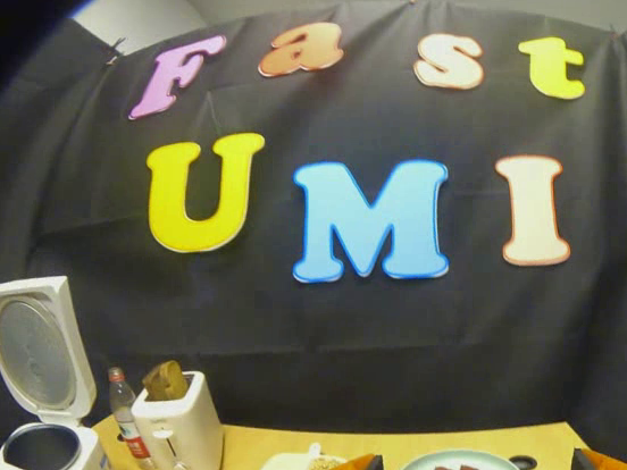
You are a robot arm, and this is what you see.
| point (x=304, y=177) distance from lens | 84.6cm |
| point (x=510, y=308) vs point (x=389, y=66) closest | Point (x=510, y=308) |
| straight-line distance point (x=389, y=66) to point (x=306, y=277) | 62.8cm |
